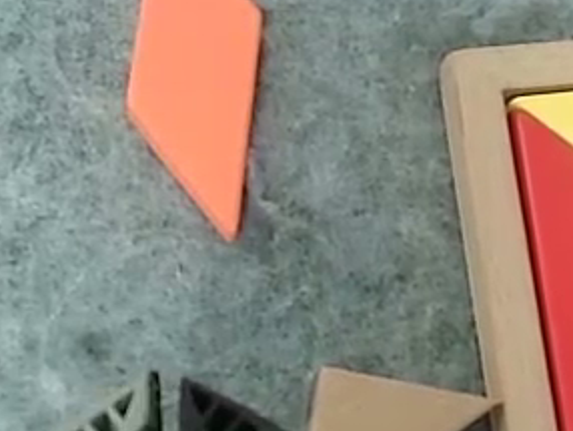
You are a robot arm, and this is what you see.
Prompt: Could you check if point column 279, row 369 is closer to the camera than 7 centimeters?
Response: No

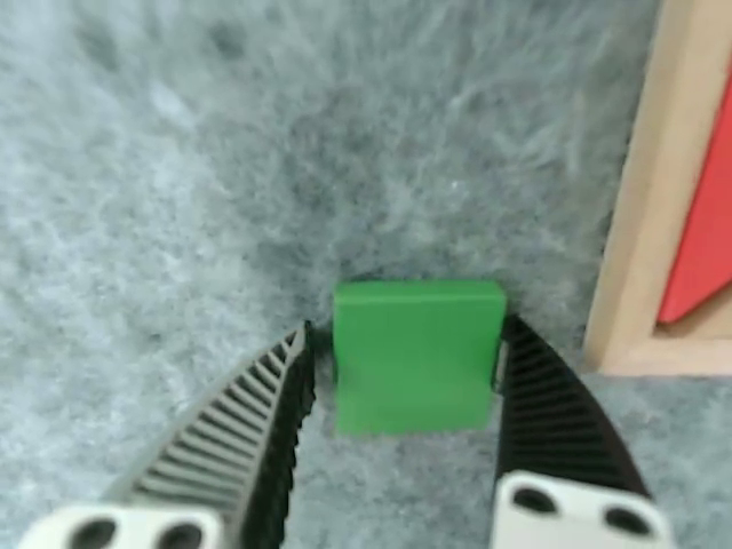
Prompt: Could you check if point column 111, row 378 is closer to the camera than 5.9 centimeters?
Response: No

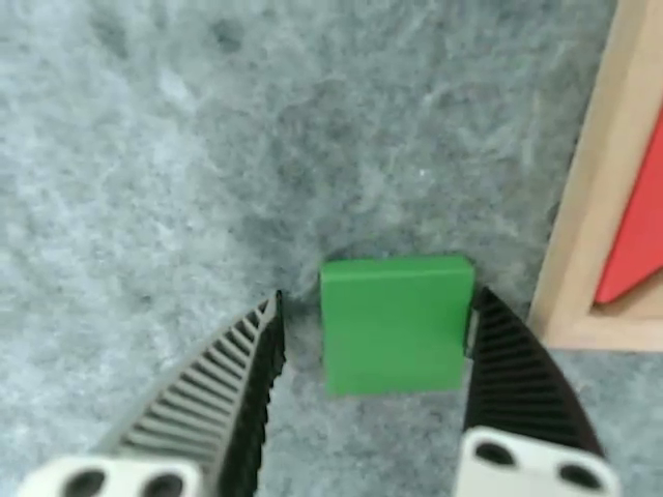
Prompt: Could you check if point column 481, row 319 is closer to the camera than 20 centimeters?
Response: Yes

